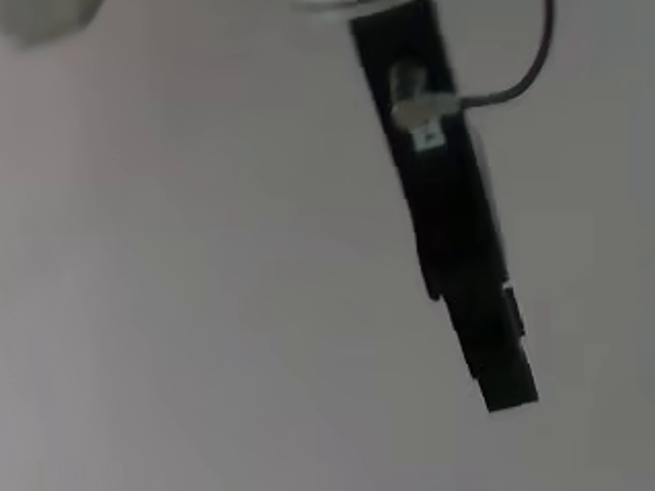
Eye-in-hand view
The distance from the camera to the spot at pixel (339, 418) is 537 millimetres.
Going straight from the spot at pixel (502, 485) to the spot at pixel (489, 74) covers 179 millimetres.
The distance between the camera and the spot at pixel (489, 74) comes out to 551 millimetres.
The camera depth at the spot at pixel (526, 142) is 536 millimetres.
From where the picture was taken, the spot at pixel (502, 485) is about 503 millimetres away.
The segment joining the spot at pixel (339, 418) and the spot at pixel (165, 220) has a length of 133 millimetres.
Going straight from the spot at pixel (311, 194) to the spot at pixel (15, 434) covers 182 millimetres.
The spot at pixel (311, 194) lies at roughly 570 millimetres from the camera.
